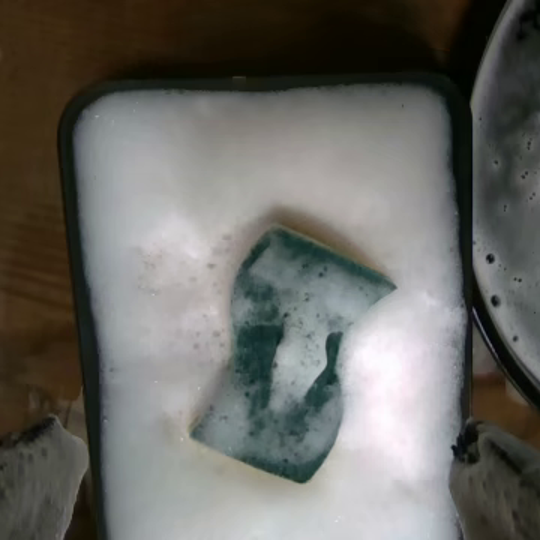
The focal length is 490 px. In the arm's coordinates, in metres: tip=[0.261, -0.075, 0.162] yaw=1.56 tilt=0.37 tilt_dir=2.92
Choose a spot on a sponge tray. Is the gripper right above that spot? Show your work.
Sponge tray: at (138, 225)
Where the gripper would land: (235, 311)
Offset right in the picture ≈ -0.046 m
Offset up in the picture ≈ 0.042 m
Picture right, in the arm's axes = (cos(yaw), sin(yaw)) = (cos(1.56), sin(1.56)) = (0.011, 1.000)
Picture up, in the arm's axes = (-sin(yaw), cos(yaw)) = (-1.000, 0.011)
Move = offset right × picture right + offset up × picture up = -0.046 × (0.011, 1.000) + 0.042 × (-1.000, 0.011) = (-0.043, -0.046) m
Target = tip + move = (0.261, -0.075) + (-0.043, -0.046) = (0.218, -0.121) m
Distance to move = √((-0.043)² + (-0.046)²) = 0.063 m
Lined up (within 0.02 m)? 0.063 ≥ 0.02, so no
